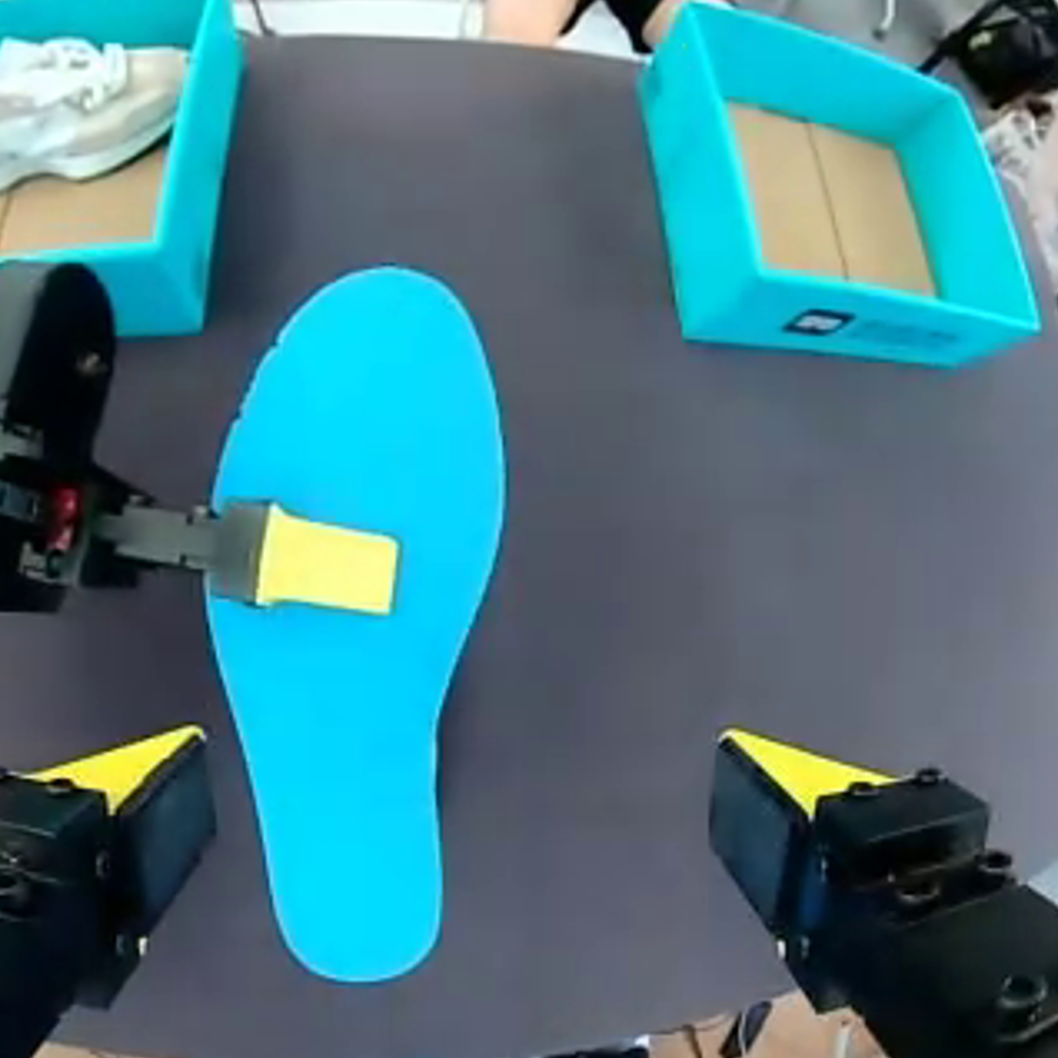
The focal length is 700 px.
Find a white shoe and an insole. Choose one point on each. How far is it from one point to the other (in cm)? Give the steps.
White shoe: pixel (71, 111), depth: about 46.2 cm
Insole: pixel (367, 417), depth: about 21.0 cm
Offset across the image: about 42.5 cm
Depth offset = 46.2 - 21.0 = 25.2 cm
Total distance = sqrt(offset across the image^2 + depth offset^2) = sqrt(42.5^2 + 25.2^2) = 49.4 cm
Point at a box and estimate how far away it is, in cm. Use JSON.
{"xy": [833, 211], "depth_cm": 64.5}
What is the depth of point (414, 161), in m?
0.58
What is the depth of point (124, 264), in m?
0.40
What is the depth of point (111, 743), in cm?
47.2
